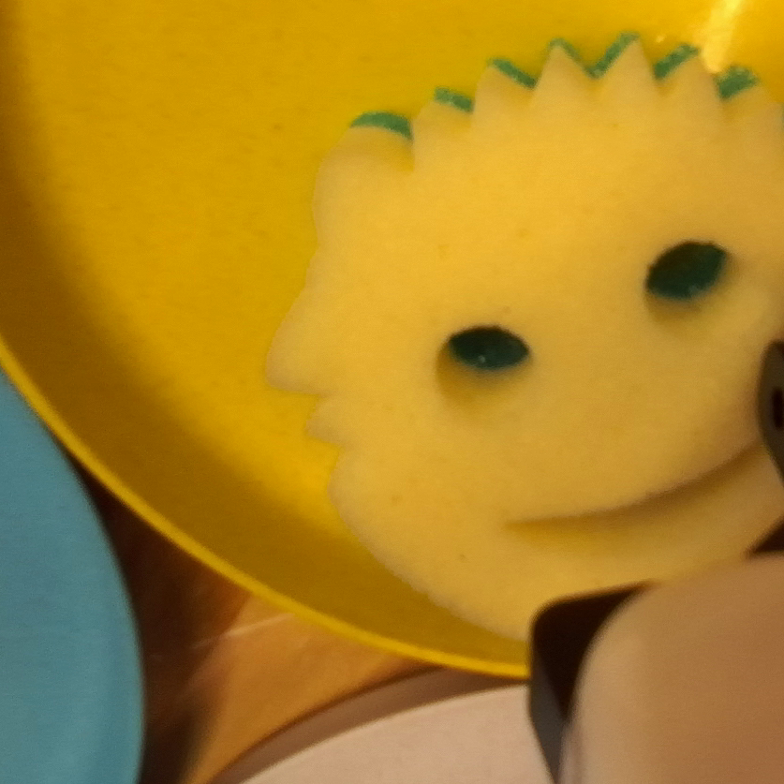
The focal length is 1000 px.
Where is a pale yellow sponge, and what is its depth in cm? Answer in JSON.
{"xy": [572, 233], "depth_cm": 15.1}
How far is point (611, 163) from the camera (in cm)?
14.8
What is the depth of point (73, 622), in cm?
21.3
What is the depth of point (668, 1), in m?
0.18
